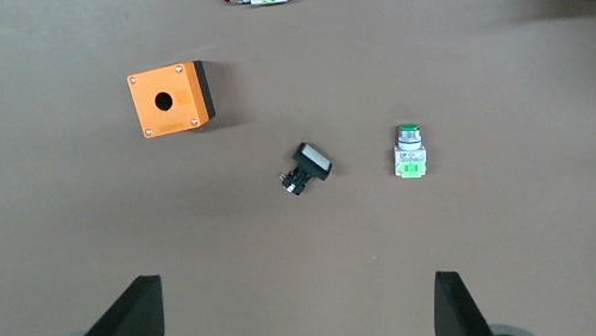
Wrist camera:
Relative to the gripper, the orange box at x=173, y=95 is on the left.
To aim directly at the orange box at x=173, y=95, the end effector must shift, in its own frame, up.
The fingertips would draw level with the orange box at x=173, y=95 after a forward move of 37 cm.
